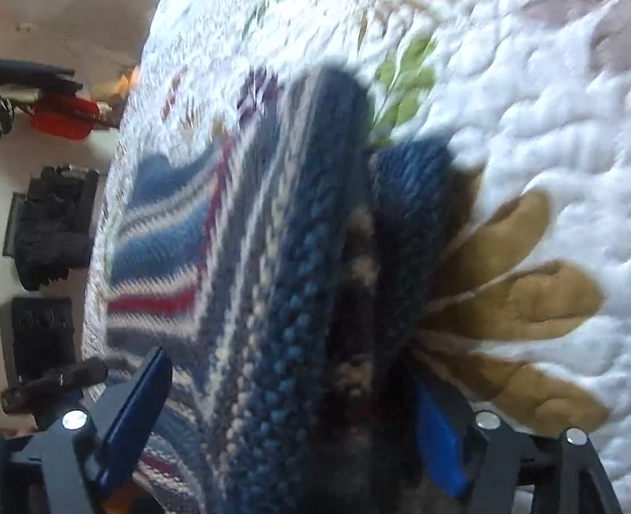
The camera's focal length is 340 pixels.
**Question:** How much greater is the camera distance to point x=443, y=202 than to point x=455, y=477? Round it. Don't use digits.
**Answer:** Five centimetres

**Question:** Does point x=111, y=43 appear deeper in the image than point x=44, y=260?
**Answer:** Yes

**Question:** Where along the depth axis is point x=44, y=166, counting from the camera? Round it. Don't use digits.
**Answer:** One hundred fifty-five centimetres

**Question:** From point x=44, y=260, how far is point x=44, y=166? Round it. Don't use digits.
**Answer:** Sixty-nine centimetres

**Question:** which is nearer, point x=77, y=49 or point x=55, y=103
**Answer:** Point x=55, y=103

